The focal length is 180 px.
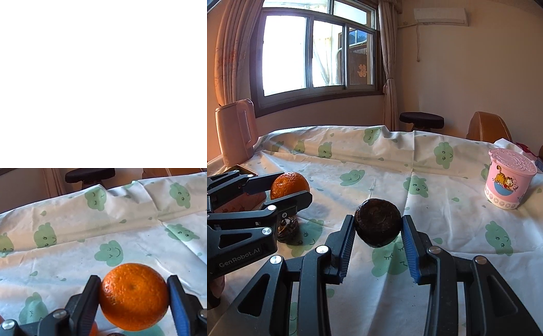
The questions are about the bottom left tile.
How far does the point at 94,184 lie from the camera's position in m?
1.961

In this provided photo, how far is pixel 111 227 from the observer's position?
327 mm

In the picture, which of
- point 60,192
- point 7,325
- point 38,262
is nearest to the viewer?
point 7,325

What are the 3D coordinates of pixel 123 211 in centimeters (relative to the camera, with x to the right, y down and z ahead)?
(3.6, -7.6, 32.8)

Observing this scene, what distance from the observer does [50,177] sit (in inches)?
81.88

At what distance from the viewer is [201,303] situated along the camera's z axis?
16.6 cm

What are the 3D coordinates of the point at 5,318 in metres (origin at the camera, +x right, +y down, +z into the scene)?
(-0.133, 0.089, 0.201)

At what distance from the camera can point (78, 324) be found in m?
0.079

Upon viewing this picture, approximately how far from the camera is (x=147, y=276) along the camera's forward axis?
0.106 m

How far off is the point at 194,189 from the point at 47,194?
2.156 metres

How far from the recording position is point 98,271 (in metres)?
0.247

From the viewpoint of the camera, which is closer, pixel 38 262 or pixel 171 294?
pixel 171 294

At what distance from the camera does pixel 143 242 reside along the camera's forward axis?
28.5cm

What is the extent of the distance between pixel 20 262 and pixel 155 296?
0.866ft

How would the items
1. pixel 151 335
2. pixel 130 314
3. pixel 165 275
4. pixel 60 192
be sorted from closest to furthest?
pixel 130 314 < pixel 151 335 < pixel 165 275 < pixel 60 192

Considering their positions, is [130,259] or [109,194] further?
[109,194]

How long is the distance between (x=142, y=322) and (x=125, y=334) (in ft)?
0.261

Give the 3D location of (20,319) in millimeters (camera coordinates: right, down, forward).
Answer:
(-106, 86, 197)

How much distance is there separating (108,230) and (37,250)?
0.452 feet

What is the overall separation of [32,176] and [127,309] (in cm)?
217.0

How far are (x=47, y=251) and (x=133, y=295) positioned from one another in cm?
24.0

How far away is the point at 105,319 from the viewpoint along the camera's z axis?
18.4 centimetres

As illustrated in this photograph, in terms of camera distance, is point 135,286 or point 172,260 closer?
point 135,286
